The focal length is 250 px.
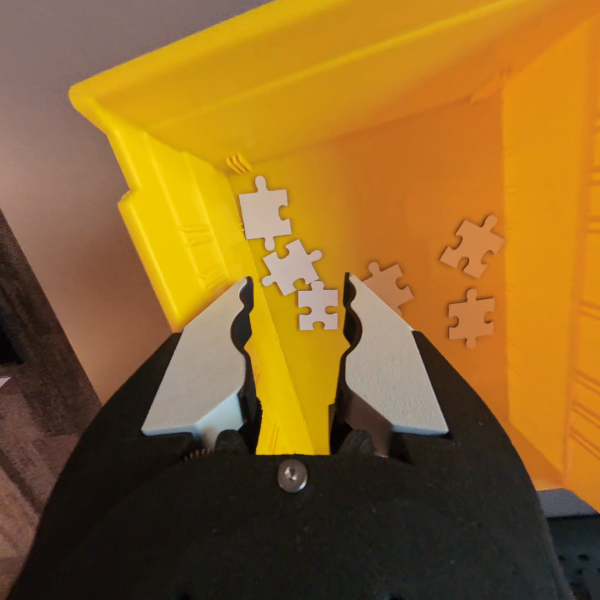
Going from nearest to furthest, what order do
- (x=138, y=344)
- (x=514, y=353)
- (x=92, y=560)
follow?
1. (x=92, y=560)
2. (x=514, y=353)
3. (x=138, y=344)

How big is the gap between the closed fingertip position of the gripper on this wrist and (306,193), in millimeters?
65

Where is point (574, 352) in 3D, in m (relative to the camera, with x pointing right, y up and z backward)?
(0.167, -0.032, -0.153)

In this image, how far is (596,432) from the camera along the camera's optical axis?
0.502 feet

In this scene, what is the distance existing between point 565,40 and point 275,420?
0.835ft

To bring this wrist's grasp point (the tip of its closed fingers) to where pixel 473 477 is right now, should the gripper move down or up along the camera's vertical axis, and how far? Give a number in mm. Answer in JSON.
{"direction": "down", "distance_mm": 52}

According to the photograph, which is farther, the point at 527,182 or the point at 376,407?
the point at 527,182

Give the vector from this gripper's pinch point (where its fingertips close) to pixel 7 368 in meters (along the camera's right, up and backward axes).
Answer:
(-1.282, -0.314, -0.952)

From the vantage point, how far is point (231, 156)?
14.9 centimetres

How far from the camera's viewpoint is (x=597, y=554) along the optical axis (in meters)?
0.25

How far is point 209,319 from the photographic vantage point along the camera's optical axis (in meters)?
0.10

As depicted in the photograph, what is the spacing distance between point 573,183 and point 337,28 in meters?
0.14

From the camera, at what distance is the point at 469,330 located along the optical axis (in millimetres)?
202

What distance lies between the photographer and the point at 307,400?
0.762 ft

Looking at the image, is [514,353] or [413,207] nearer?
[413,207]

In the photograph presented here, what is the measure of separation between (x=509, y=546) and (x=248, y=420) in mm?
64

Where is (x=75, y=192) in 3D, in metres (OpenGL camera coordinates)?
(-0.165, 0.079, -0.185)

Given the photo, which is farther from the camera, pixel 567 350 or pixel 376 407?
pixel 567 350

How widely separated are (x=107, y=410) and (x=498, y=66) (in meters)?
0.22

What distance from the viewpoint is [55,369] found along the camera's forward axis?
110.7 cm

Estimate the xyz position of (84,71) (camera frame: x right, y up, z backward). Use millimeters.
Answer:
(-138, 147, -162)

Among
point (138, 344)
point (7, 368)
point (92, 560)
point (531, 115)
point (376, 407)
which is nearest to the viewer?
point (92, 560)

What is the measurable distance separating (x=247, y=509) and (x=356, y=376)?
4.2 cm

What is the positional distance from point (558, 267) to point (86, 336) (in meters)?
0.35

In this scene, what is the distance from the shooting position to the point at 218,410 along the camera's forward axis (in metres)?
0.07

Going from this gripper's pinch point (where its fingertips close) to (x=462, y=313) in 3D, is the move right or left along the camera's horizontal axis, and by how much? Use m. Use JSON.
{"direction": "right", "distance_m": 0.128}

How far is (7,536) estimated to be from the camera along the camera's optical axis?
148.4 cm
